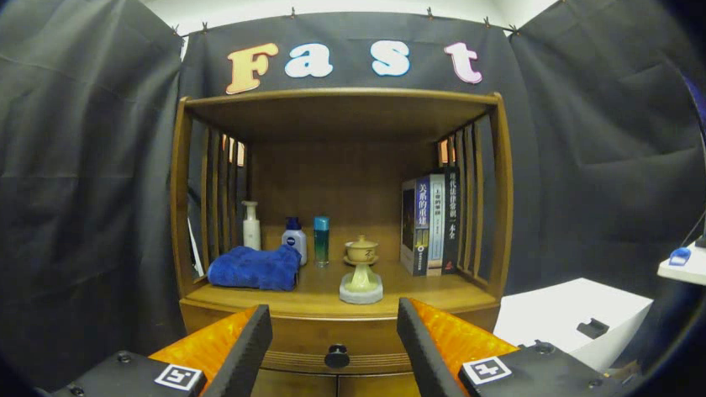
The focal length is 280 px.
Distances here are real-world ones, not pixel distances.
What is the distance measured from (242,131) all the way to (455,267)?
0.613m

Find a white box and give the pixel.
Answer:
(570, 319)

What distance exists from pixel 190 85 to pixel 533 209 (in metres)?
1.964

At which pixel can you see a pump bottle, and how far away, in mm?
[250,224], 659 mm

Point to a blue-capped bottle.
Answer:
(294, 239)

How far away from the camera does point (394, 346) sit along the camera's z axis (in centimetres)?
38.6

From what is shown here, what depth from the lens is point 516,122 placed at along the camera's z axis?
1.216m

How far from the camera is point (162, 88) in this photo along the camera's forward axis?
1.053 meters

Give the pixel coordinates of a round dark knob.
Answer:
(337, 357)

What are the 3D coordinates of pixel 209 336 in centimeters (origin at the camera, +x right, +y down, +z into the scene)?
(-6.2, 7.1, 9.5)

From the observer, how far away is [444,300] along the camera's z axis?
1.413 ft

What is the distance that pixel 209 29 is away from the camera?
1.217 meters

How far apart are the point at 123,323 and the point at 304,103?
1127 mm

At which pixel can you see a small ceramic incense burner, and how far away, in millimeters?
(362,272), 461 millimeters

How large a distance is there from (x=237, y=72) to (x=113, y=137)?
0.734 m

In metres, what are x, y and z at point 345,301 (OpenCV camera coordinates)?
(-0.011, 0.201, 0.439)

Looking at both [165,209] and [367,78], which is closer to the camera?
[165,209]

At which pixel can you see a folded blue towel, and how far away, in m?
(255,268), 0.465 m

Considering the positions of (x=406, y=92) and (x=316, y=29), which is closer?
(x=406, y=92)

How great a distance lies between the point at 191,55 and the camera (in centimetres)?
119.9

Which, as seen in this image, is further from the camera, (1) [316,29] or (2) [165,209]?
(1) [316,29]

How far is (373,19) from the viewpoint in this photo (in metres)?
1.242

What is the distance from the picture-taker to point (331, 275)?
0.606 metres
